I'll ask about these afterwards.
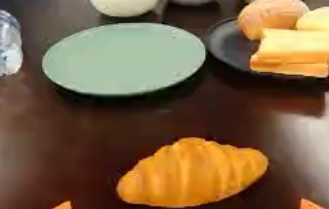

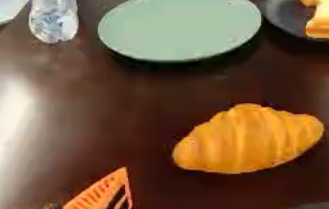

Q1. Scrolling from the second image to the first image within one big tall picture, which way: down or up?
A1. up

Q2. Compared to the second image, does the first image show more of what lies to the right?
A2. yes

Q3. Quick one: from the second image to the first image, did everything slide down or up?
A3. down

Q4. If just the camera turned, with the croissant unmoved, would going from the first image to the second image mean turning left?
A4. yes

